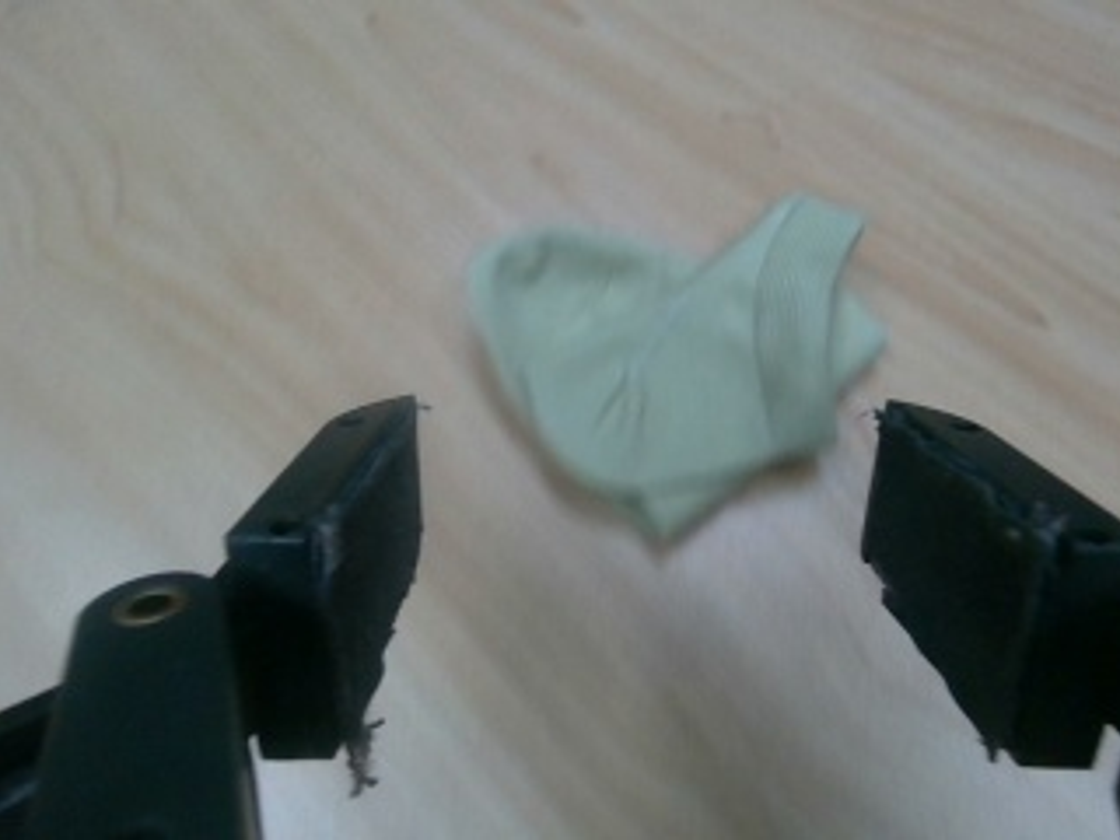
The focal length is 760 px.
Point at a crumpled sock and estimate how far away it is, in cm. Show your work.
Position in the image: (684, 358)
Endpoints: (516, 402), (879, 325)
Span in pixels = sqrt((879 - 516)^2 + (402 - 325)^2) = 371 px
Real span: about 9.5 cm
Distance from the camera = focal length * real span / span in pixels = 760 * 9.5 / 371 = 19.5 cm
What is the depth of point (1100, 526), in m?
0.069
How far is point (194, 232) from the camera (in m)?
0.228
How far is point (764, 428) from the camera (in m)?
0.178
